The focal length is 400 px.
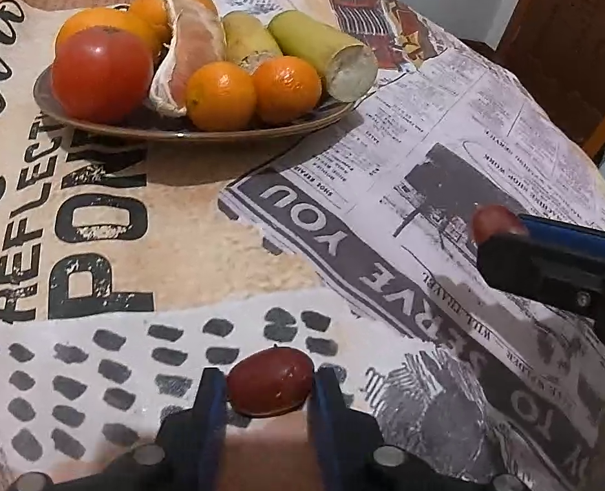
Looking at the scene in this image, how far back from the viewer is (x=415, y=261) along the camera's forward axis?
0.571 feet

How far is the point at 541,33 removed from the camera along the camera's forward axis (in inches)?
61.24

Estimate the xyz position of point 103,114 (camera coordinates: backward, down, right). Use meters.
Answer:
(-0.151, -0.059, -0.085)

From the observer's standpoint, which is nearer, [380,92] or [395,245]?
[395,245]

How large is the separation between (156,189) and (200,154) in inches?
1.21

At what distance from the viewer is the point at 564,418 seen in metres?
0.136

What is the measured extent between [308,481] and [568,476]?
118mm

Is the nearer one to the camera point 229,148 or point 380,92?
point 229,148

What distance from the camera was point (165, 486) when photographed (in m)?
0.066

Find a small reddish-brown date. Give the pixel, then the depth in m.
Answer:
(271, 383), 0.110 m

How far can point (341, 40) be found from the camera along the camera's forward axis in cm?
19.3

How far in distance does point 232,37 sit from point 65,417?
218mm

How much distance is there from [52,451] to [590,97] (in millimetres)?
2183

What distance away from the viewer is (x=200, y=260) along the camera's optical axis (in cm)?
15.2

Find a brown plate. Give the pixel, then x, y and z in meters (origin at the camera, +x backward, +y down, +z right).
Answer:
[103,121], at (-0.155, -0.057, -0.087)

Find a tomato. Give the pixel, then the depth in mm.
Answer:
(103, 73), 142 mm

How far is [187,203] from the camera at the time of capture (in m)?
0.168

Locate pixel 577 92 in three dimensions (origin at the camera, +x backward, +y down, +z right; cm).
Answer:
(-151.6, -78.2, 136.9)

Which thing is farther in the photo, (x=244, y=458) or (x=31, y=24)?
(x=31, y=24)

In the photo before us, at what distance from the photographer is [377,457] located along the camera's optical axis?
0.074 metres
